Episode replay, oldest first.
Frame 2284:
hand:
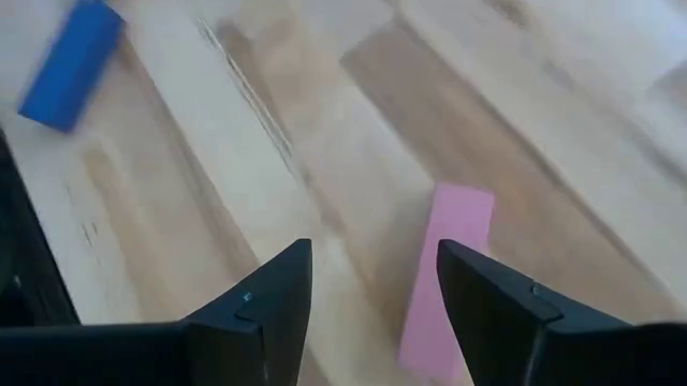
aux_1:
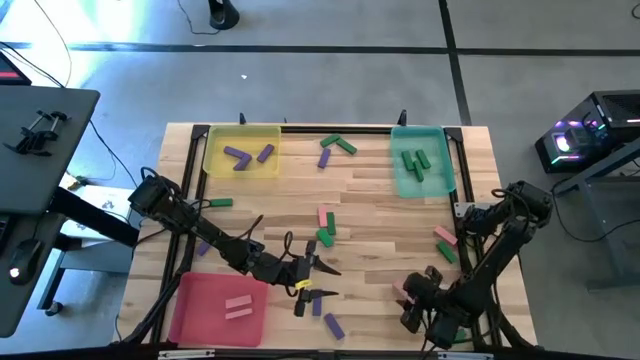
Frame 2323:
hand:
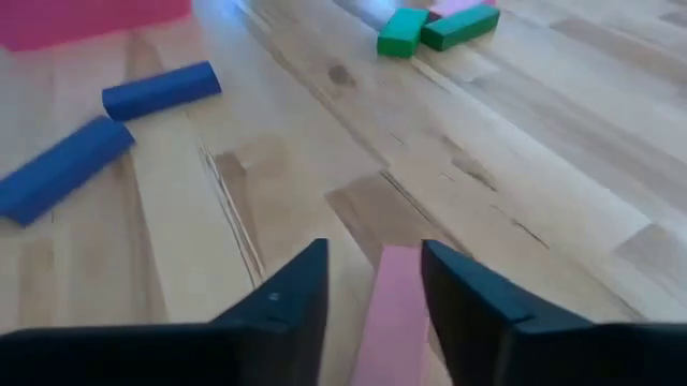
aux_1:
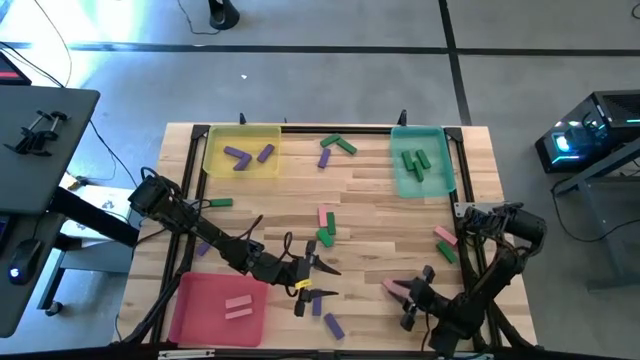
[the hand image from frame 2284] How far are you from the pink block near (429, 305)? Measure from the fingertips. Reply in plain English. Straight-line range from the fingertips to the pink block near (429, 305): 49 mm.
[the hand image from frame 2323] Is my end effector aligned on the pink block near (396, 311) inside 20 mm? No.
